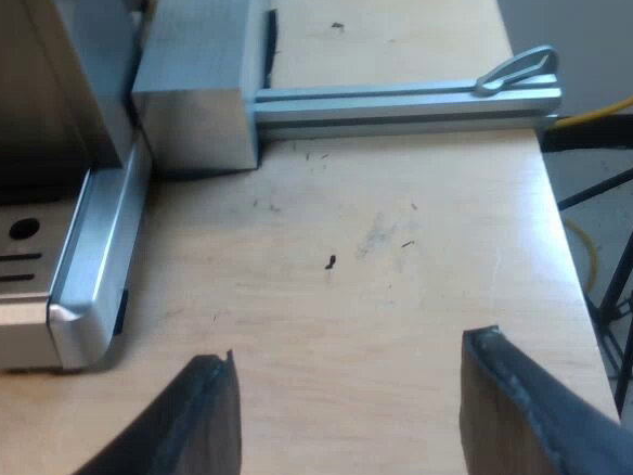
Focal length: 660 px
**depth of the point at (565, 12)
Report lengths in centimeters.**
about 136.7cm

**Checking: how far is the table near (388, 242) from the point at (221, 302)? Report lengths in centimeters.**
about 12.4cm

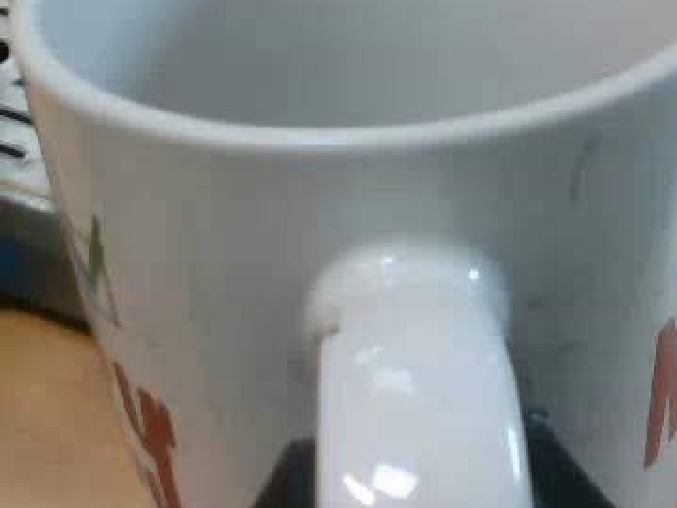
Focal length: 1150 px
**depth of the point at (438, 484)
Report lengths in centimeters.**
about 8.5cm

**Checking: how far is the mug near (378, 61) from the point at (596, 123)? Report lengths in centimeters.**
about 7.2cm

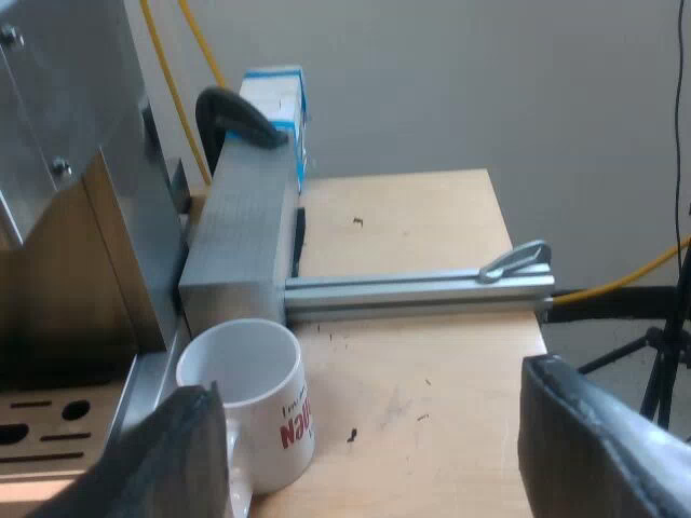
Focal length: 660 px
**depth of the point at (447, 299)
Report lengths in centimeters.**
about 59.6cm

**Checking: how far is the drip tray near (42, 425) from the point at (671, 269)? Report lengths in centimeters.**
about 162.0cm

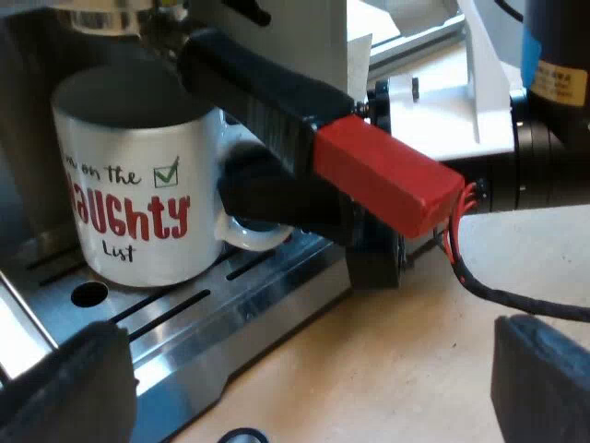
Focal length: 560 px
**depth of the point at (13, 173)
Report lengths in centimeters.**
about 30.1cm

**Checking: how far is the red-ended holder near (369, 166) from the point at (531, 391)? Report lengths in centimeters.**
about 8.7cm

